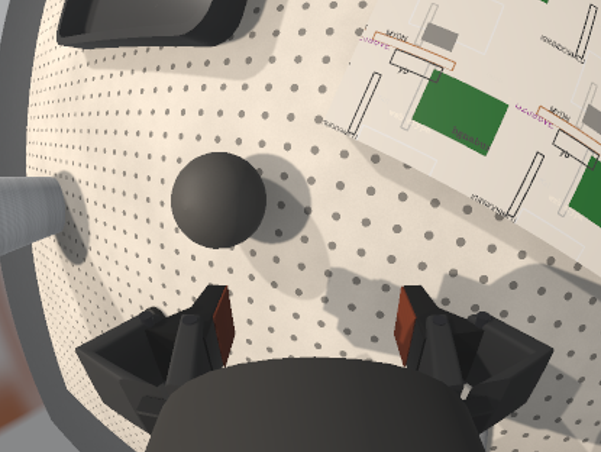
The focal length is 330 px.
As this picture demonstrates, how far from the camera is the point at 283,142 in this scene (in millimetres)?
150

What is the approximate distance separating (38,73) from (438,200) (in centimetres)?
39.4

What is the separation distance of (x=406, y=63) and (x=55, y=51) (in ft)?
1.075

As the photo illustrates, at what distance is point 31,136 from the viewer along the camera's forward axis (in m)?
0.276

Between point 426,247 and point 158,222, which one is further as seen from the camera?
point 158,222

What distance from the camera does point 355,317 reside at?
0.152m

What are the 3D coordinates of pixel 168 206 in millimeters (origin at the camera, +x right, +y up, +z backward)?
(-79, 11, -189)

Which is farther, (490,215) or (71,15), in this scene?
(71,15)

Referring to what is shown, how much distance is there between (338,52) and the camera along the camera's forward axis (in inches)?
5.15

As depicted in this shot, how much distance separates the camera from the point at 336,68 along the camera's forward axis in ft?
0.435

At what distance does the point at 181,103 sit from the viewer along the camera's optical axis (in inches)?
6.76

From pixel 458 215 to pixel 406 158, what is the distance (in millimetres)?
36

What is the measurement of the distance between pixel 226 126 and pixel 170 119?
4.3cm

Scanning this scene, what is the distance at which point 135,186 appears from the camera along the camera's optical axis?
20.0 cm

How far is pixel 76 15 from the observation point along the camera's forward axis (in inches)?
7.59

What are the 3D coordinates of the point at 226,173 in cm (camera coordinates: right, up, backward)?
(-2.9, 2.0, -12.7)

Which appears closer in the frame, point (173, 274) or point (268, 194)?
point (268, 194)
